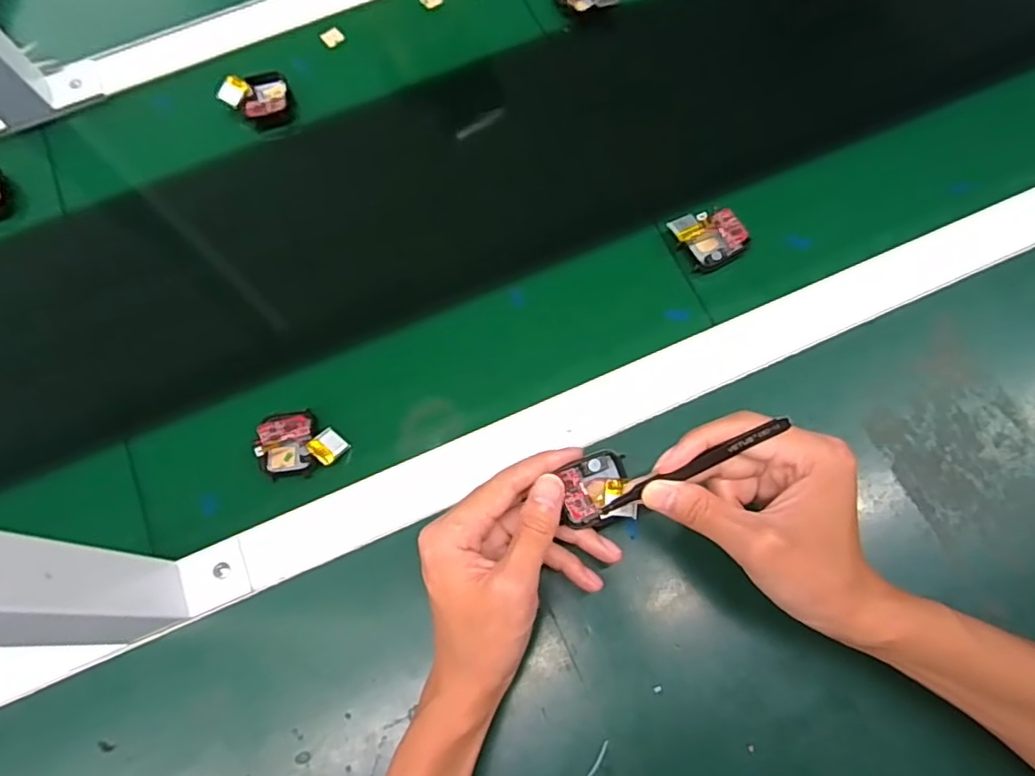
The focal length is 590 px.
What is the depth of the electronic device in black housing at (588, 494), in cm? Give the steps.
Opposite edges: (597, 451), (597, 529)
True size ≈ 4.4 cm
Size in pixels = 529 − 451 = 78 px
Distance from the camera = focal length × true size / size in pixels = 590 × 4.4 / 78 = 33.3 cm
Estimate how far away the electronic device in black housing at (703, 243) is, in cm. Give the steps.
Opposite edges: (679, 247), (734, 212)
True size ≈ 4.8 cm
Size in pixels = √((734 − 679)² + (247 − 212)²) = 65 px
Distance from the camera = focal length × true size / size in pixels = 590 × 4.8 / 65 = 43.6 cm
